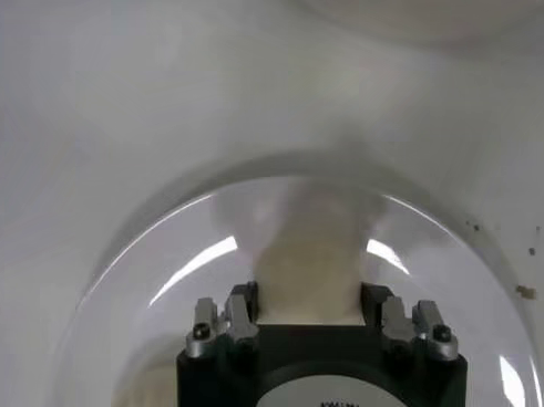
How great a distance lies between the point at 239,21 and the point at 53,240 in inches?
8.06

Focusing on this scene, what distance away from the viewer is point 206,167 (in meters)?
0.264

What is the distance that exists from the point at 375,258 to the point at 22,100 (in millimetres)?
273

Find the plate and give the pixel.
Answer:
[156, 277]

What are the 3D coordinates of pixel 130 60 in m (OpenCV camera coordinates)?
(-0.102, -0.103, 0.270)

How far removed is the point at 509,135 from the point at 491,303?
121 millimetres

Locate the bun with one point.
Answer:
(309,267)

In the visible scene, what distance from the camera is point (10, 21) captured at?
0.274 m

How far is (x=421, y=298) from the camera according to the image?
246mm

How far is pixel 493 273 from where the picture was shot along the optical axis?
0.247 metres

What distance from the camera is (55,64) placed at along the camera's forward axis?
10.68 inches

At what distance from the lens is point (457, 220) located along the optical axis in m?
0.254

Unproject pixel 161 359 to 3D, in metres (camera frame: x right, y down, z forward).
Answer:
(-0.075, 0.107, 0.252)

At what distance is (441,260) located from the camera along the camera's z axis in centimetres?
24.2

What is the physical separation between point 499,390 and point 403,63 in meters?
0.239

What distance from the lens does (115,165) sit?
26.6 cm
